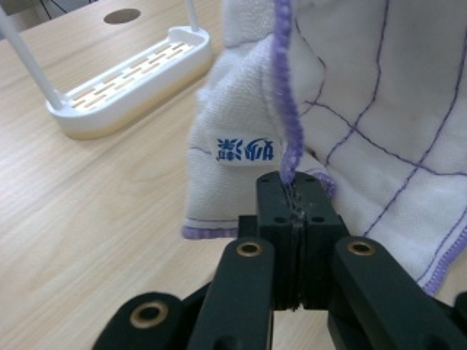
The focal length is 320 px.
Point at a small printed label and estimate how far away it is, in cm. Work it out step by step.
Position in the image: (240, 149)
Edges: (212, 150), (278, 150)
Size in pixels = 278 − 212 = 66 px
Physical size ≈ 2.3 cm
Depth = focal length × physical size ÷ size in pixels = 320 × 2.3 ÷ 66 = 11.2 cm
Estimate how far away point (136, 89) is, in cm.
26.6
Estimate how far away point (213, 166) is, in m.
0.12
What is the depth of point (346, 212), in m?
0.15
